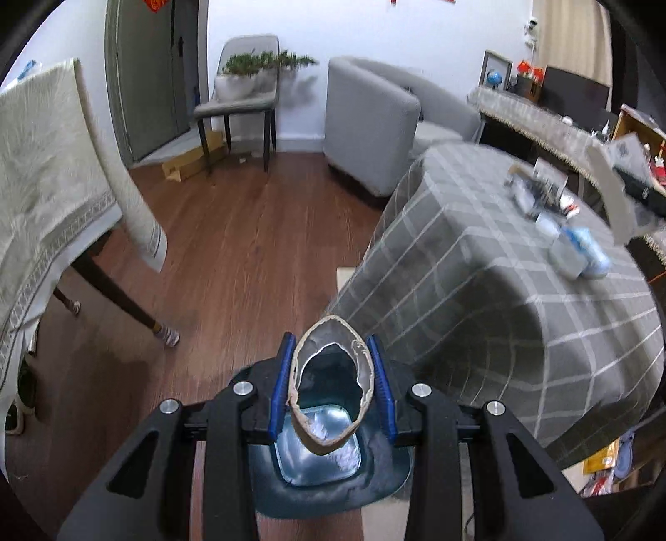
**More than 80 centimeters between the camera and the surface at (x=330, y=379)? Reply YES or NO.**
NO.

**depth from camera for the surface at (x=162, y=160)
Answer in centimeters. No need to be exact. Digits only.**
152

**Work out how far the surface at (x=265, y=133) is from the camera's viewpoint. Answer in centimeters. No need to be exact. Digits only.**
106

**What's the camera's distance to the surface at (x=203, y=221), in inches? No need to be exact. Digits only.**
39

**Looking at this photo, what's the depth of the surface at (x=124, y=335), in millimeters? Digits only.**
595

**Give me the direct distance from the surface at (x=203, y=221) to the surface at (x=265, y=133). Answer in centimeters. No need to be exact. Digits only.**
51

